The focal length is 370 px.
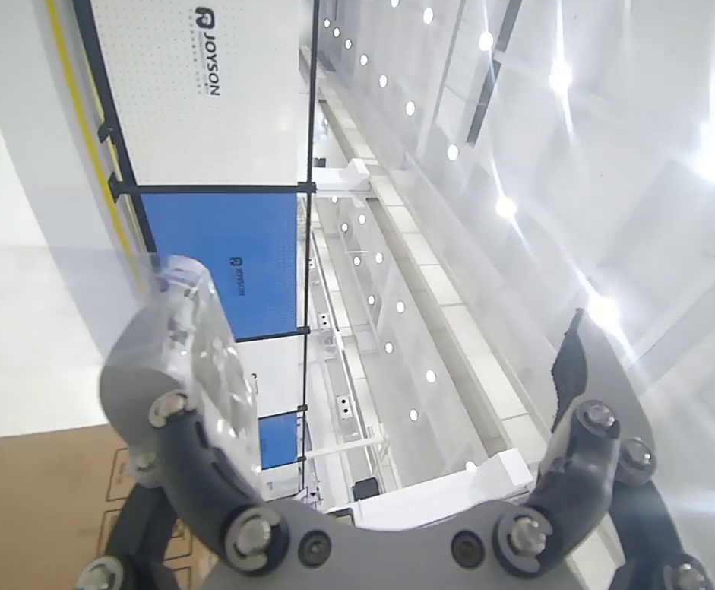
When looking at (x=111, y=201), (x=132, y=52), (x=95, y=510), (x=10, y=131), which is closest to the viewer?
(x=95, y=510)

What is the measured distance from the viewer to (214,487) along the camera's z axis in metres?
0.075

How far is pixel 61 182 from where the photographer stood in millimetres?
1649

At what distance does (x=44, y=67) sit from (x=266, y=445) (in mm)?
4149

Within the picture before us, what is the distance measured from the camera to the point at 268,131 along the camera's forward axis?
217.2cm

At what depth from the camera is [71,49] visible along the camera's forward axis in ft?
5.573

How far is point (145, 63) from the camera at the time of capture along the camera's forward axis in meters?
1.831

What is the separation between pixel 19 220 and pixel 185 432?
1.228 ft

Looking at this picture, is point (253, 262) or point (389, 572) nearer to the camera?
point (389, 572)

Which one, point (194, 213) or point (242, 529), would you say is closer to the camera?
point (242, 529)

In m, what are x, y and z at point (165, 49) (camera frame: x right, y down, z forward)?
(-0.951, -1.209, 1.805)

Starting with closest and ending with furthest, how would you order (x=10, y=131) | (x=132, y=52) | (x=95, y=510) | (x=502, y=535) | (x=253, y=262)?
(x=502, y=535) < (x=95, y=510) < (x=10, y=131) < (x=132, y=52) < (x=253, y=262)

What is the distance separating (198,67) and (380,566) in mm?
2343

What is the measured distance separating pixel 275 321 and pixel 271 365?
58.3 centimetres

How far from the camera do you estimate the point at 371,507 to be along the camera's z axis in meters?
6.049

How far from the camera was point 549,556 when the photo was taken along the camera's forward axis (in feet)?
0.190

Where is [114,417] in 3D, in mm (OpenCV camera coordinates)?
(-56, 28, 87)

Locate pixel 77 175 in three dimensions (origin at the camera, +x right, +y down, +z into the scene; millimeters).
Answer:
(-1342, -573, 1800)

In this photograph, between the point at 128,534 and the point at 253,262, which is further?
the point at 253,262

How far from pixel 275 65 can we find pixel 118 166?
1.080 metres

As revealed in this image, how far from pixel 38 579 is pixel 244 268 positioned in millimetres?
2718

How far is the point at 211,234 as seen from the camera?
8.380ft

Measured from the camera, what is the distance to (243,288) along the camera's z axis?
2920 millimetres
